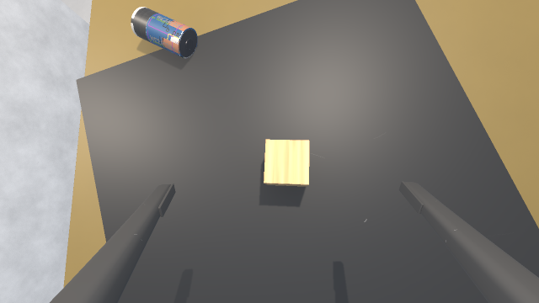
the point at (457, 119) lateral offset from jaws:
144 millimeters to the right
the battery near (164, 32) left-right relation to gripper:
left
lateral correction for the point at (240, 201):
left
EE-frame vertical error the battery near (164, 32):
51 millimeters up
the block near (286, 162) z-depth:
167 millimeters
the point at (456, 9) left/right of gripper:
right
the battery near (164, 32) forward distance from tips along the tool axis:
145 millimeters
